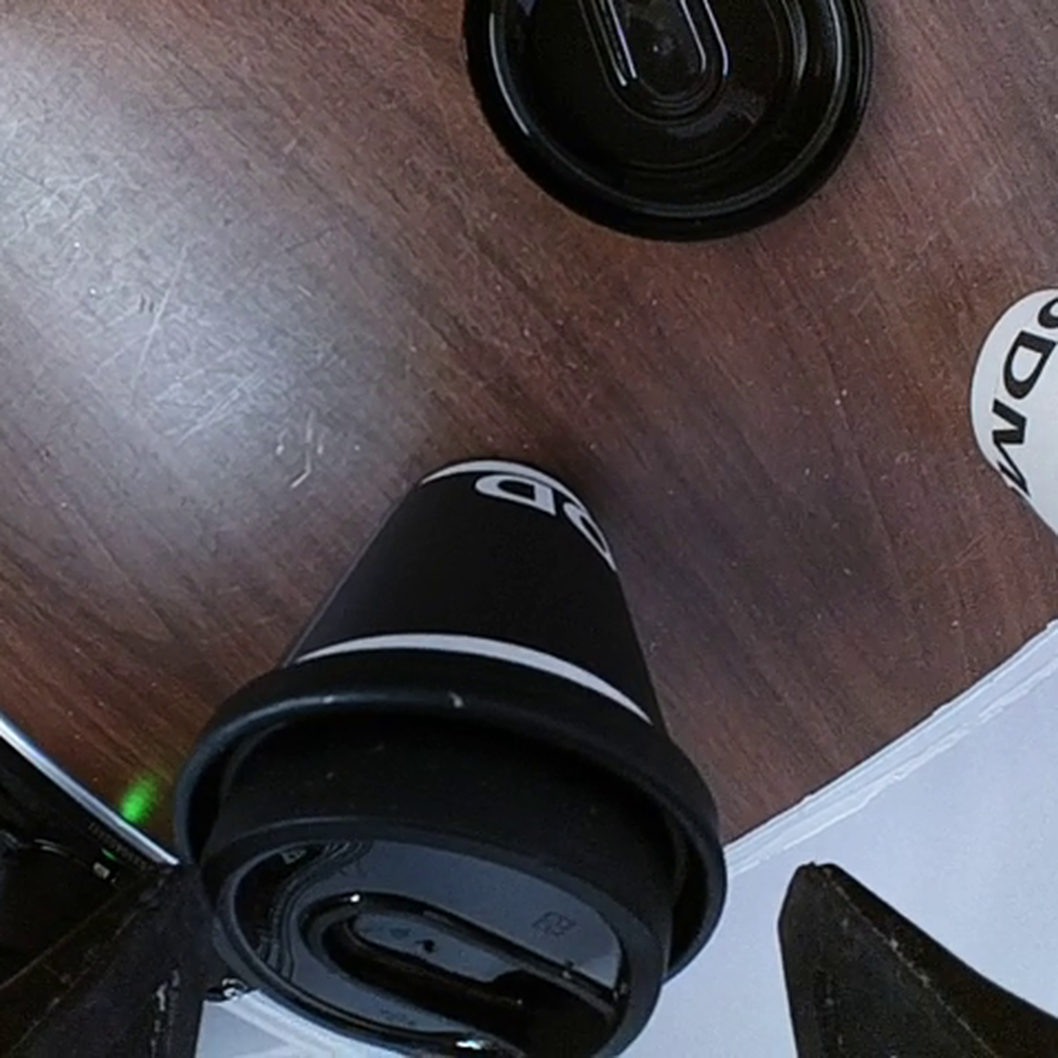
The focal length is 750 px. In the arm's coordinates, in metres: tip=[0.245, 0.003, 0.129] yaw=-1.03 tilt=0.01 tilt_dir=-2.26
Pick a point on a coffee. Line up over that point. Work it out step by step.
Coffee: pixel (477, 662)
Where the gripper would land: (499, 924)
Offset right in the picture: about -0.002 m
Offset up in the picture: about 0.032 m
Picture right, in the arm's axes = (cos(yaw), sin(yaw)) = (cos(-1.03), sin(-1.03)) = (0.515, -0.857)
Picture up, in the arm's axes = (-sin(yaw), cos(yaw)) = (0.857, 0.515)
Move = offset right * picture right + offset up * picture up = -0.002 * (0.515, -0.857) + 0.032 * (0.857, 0.515) = (0.026, 0.018) m
Goal = tip + move = (0.245, 0.003) + (0.026, 0.018) = (0.271, 0.021) m
Length of the move = sqrt(0.026^2 + 0.018^2) = 0.032 m
Lined up before the move (within 0.02 m)? 0.032 >= 0.02, so no
